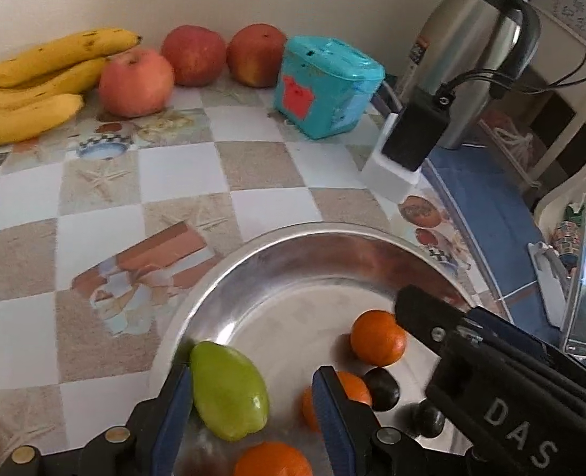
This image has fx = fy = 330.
**Question:** Please compare the surface at (278,185) and the surface at (323,278) and say which is nearer to the camera. Reply in plain English.
**Answer:** Of the surface at (323,278) and the surface at (278,185), the one nearer the lens is the surface at (323,278).

**Question:** Guess how far the surface at (76,319) is from the lens. Reply in plain English.
**Answer:** The surface at (76,319) sits 16.3 cm from the camera.

**Question:** distance camera the surface at (419,258)
Reply in plain English.
**Answer:** The estimated depth of the surface at (419,258) from the camera is 22.2 cm.

**Question:** Depth to the surface at (323,217), please. Reply in plain English.
**Answer:** From the look of it, the surface at (323,217) is 25.8 cm from the camera.

**Question:** Tell me if the surface at (181,57) is nearer to the camera than 50 cm. Yes or no?
**Answer:** Yes.

**Question:** Any idea how far the surface at (323,278) is from the surface at (181,57)? Reply in plain English.
**Answer:** The real-world distance between the surface at (323,278) and the surface at (181,57) is approximately 26.4 cm.

